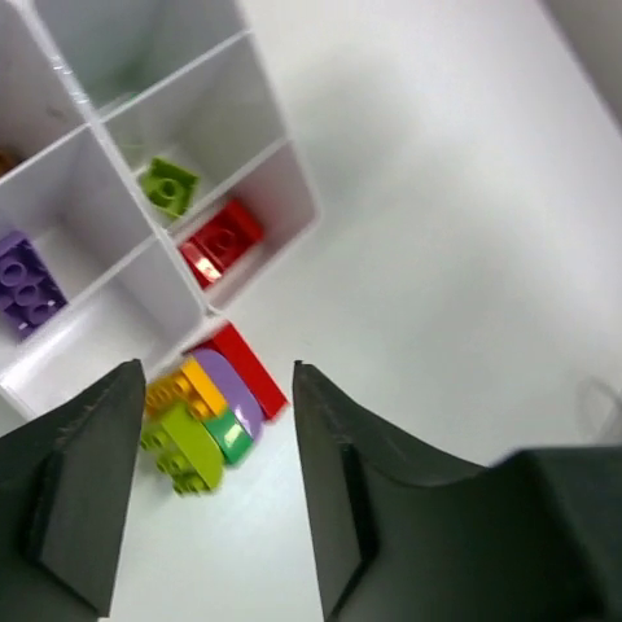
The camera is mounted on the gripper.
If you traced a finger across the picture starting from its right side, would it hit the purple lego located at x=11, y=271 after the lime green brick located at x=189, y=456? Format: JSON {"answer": "yes"}
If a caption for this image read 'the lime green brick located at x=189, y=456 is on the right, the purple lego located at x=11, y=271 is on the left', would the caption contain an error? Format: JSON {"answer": "no"}
